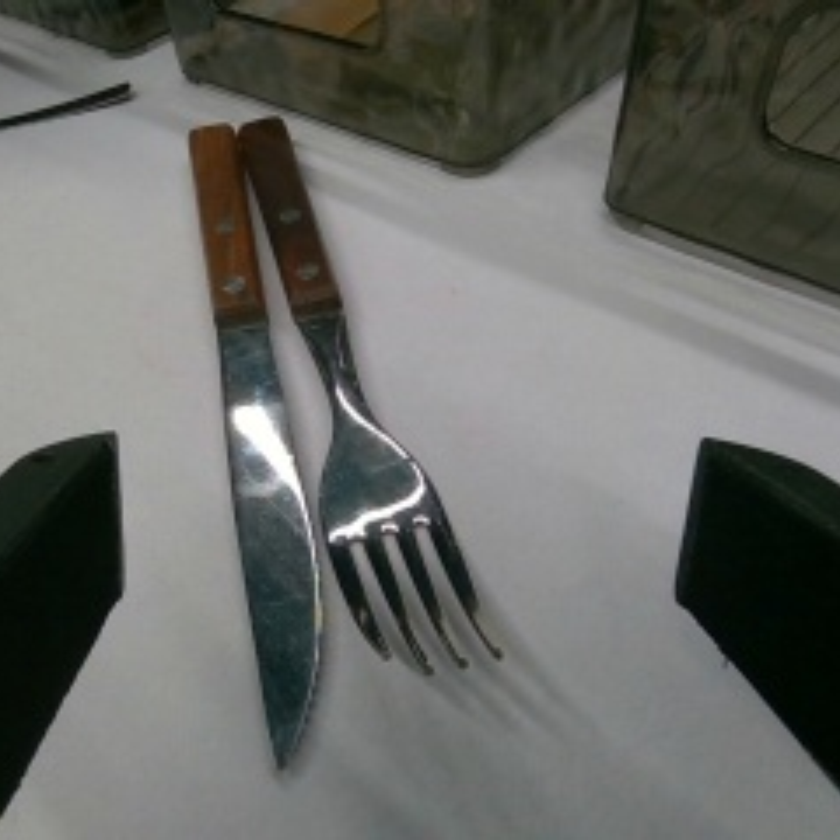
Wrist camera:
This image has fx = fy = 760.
**Question:** need width of the knife at (278,533)
**Answer:** About 13mm.

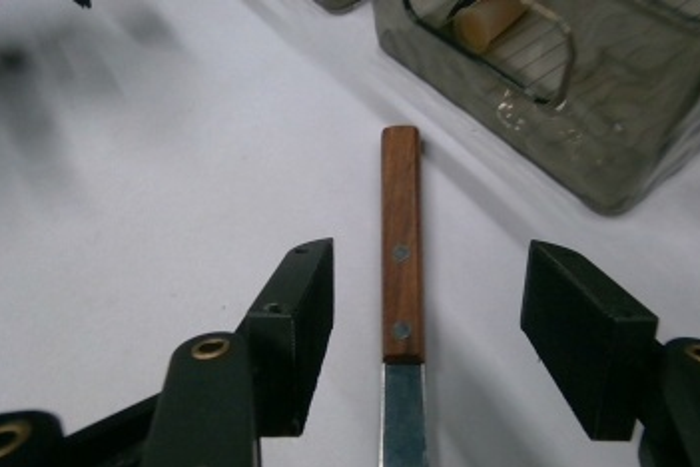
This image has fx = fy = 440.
**Question:** need width of the riveted wooden handle at (403,324)
**Answer:** About 13mm.

